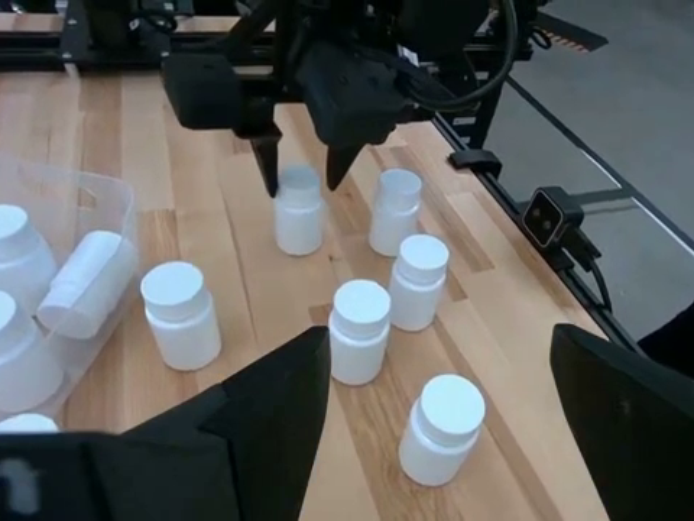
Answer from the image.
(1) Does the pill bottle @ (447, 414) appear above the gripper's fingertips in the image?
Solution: No.
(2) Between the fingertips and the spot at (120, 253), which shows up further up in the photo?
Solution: In the photo, the spot at (120, 253) appears further up.
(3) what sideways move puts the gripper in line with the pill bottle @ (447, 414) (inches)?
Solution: It comes to 0.5 inches to the right.
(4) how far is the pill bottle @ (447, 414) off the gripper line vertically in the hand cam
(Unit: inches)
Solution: Go 4.1 inches down.
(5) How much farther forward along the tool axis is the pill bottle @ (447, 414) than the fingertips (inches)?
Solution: Roughly 4.3 inches ahead of the tips.
